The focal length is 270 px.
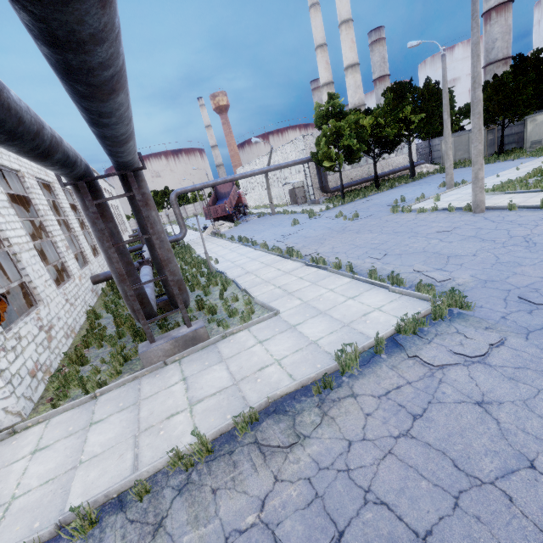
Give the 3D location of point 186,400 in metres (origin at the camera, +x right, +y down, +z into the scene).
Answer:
(-1.77, 2.69, 5.64)

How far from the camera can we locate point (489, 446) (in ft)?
11.2

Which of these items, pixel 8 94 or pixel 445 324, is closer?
pixel 8 94

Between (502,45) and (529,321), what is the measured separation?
306 feet

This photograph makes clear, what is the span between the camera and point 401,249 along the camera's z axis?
1075cm

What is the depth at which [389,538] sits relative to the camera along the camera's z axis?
2842 millimetres

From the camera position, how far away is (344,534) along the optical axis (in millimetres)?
2967

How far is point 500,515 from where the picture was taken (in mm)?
2793

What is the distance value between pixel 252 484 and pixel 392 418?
7.31 ft

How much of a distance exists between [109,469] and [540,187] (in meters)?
20.0

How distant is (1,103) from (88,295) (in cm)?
1449

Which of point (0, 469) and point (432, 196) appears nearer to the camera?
point (0, 469)

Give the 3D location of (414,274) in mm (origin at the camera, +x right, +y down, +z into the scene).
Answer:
(4443, 92, 8438)

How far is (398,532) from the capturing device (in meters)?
2.87

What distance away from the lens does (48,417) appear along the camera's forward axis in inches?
245

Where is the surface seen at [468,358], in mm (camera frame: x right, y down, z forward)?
(3494, 1540, 4809)

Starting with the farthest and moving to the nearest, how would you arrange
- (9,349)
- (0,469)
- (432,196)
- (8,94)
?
(432,196) > (9,349) > (0,469) > (8,94)

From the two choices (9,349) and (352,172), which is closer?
(9,349)

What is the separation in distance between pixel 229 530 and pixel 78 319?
11.8m

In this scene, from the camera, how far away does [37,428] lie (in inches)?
237

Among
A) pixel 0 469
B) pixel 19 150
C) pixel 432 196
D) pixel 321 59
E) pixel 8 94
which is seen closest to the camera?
pixel 8 94

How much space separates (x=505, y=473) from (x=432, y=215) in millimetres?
13699

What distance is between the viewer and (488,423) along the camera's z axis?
3.68 meters
